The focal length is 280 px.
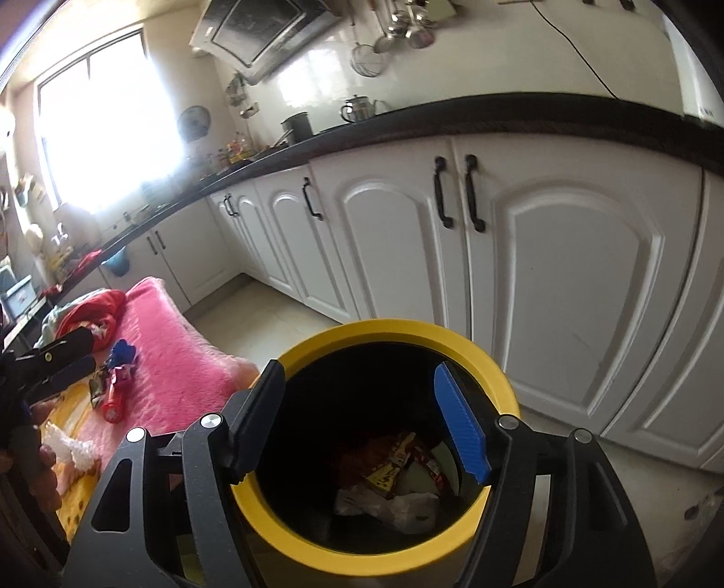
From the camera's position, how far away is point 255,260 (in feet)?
4.77

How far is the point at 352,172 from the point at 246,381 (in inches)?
18.41

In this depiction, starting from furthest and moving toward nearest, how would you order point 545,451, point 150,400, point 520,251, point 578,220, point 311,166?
point 311,166 → point 520,251 → point 578,220 → point 150,400 → point 545,451

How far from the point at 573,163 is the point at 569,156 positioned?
1.0cm

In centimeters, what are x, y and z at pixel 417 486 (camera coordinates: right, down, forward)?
(8.1, 26.6, 31.9)

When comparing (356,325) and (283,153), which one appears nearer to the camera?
(356,325)

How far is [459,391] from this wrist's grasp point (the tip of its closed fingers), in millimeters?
51

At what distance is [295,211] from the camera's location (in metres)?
0.82

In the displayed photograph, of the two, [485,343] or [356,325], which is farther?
[485,343]

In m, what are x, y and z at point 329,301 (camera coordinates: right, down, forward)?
(-0.112, 0.017, 1.025)

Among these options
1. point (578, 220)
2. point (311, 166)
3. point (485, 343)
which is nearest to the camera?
point (578, 220)

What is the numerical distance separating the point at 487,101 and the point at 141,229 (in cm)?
179.6

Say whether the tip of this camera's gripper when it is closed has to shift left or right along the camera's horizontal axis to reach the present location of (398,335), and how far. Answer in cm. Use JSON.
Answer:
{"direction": "right", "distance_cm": 4.4}

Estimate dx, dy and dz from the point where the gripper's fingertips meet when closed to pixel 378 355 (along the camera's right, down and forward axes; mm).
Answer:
(22, 35, 207)

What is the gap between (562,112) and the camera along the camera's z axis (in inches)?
8.12

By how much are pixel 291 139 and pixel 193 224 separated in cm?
90.7

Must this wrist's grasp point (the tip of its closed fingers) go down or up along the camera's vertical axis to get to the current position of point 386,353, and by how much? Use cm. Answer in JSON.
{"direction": "down", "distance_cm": 3.2}

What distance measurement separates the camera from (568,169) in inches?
10.15

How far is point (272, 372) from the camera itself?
0.353 ft

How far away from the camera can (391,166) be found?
47.8 cm

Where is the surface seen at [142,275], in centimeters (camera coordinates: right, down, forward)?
(-133.4, -13.0, 131.9)

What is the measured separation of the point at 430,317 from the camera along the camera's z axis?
66.0 cm

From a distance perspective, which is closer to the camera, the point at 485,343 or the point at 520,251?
the point at 520,251

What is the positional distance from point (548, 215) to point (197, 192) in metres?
1.81

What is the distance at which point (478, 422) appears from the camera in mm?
75

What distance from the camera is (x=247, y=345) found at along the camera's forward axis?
1.28 m

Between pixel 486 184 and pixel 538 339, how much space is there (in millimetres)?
301
